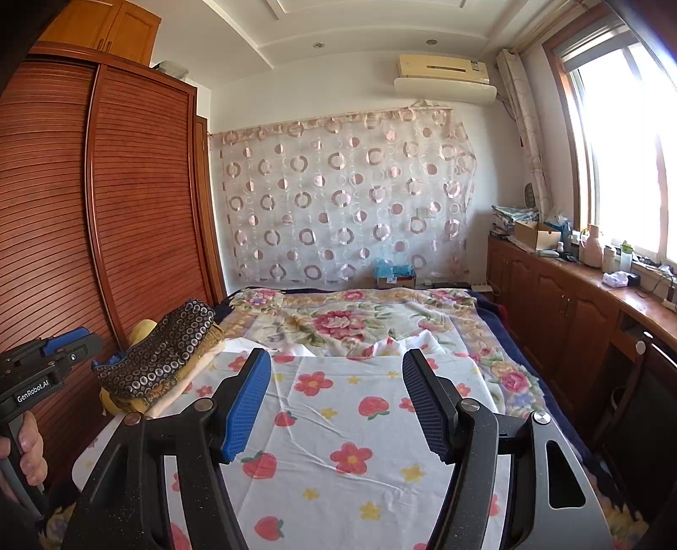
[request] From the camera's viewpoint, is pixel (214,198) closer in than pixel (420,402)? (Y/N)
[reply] N
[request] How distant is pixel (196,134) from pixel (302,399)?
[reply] I get 1528 millimeters.
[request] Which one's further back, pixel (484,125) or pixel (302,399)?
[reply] Pixel (484,125) lies farther out.
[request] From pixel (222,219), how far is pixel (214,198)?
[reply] ~222 millimeters
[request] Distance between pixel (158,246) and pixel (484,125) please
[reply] Somewhere around 2358 millimeters.
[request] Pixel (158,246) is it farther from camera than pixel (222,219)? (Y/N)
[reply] N
